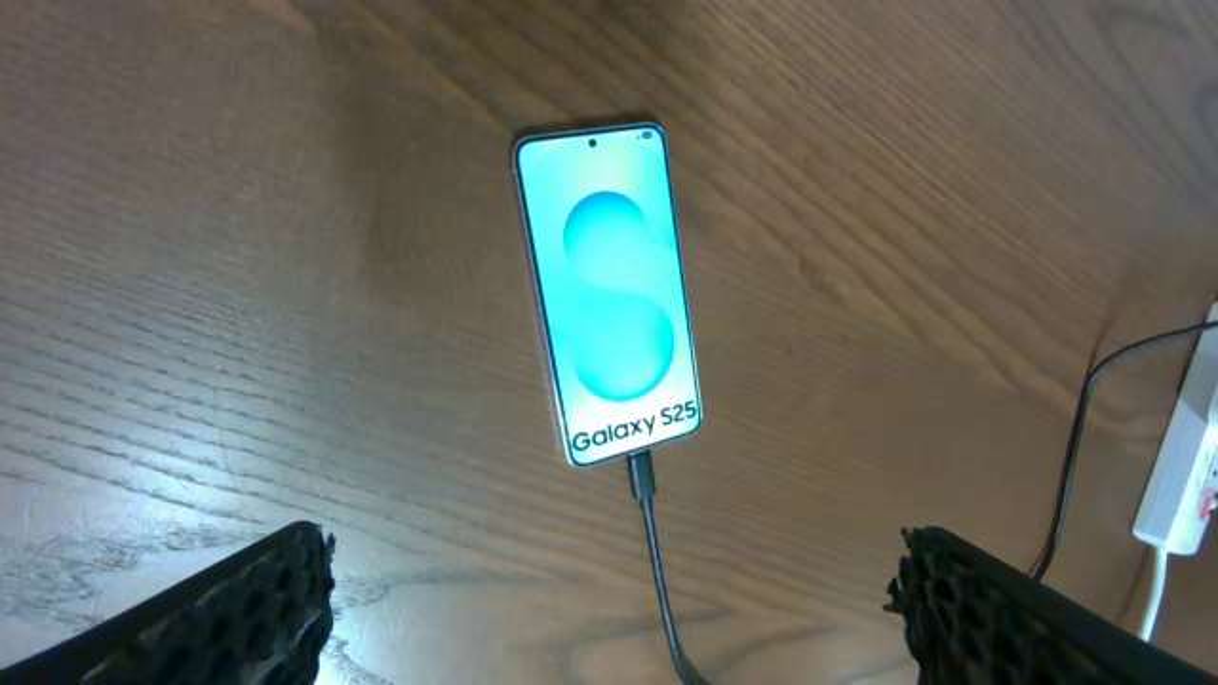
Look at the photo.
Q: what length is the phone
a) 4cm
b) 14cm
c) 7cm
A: b)
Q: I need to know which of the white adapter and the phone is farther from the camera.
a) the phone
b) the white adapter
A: b)
